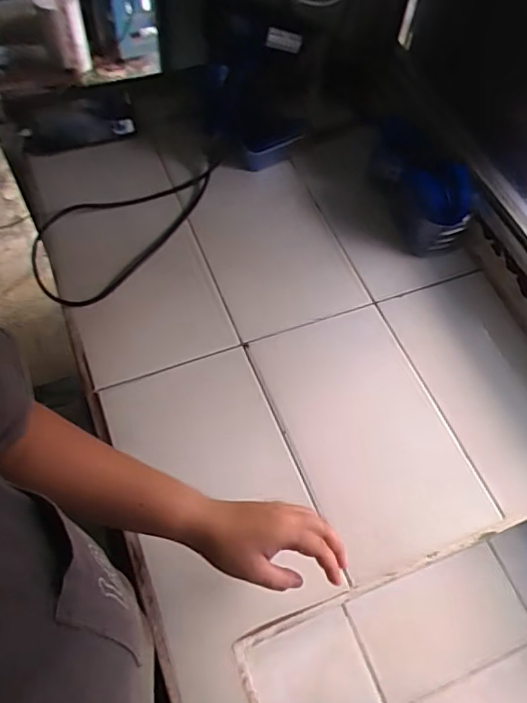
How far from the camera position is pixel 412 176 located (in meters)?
0.851

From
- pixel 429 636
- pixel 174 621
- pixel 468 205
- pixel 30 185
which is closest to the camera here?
pixel 174 621

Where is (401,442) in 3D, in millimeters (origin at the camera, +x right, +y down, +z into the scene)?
(174, 115, 697)

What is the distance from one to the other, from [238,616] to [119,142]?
73.9 centimetres

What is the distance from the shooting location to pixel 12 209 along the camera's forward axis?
189.2cm

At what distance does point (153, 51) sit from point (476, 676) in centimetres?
234.4

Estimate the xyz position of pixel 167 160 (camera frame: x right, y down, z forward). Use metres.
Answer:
(-0.154, -0.308, 0.892)

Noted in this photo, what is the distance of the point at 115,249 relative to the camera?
0.790 meters

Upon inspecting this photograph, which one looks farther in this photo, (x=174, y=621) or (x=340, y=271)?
(x=340, y=271)

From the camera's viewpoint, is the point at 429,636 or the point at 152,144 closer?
the point at 429,636

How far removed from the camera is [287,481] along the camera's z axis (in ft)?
2.115

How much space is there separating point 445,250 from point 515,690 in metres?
0.561

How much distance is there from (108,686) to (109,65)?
8.409 ft

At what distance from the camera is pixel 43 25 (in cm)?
225.5

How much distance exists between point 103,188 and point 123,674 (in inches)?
28.06

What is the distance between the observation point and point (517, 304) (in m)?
0.772

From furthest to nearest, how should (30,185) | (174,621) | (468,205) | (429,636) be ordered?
(30,185) → (468,205) → (429,636) → (174,621)

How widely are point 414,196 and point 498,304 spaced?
0.675 ft

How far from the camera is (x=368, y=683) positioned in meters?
0.598

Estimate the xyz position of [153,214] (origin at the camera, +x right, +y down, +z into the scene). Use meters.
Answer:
(-0.164, -0.204, 0.826)

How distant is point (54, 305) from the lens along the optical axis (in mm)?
1684

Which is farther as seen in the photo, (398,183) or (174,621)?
(398,183)

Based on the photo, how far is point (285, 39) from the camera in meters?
0.794
